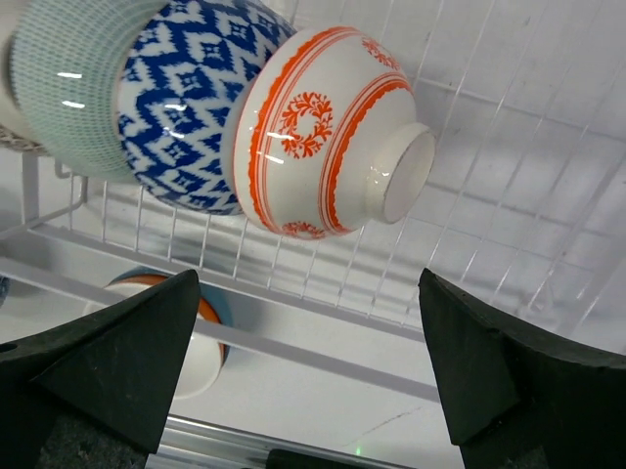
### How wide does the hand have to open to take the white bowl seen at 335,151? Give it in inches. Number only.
3.2

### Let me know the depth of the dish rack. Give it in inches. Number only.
11.5

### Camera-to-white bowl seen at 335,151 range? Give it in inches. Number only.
6.2

